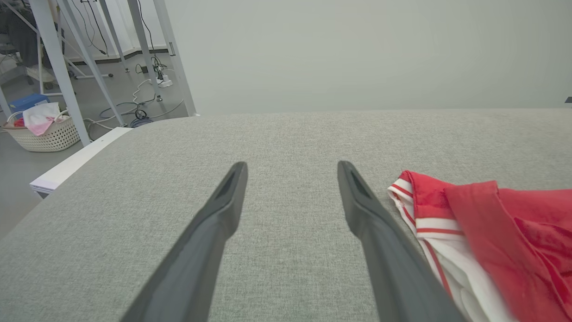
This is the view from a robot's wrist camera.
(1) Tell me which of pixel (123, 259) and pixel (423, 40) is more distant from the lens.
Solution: pixel (423, 40)
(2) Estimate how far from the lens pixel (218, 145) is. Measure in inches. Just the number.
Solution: 13.4
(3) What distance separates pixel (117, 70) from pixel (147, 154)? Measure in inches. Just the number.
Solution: 99.8
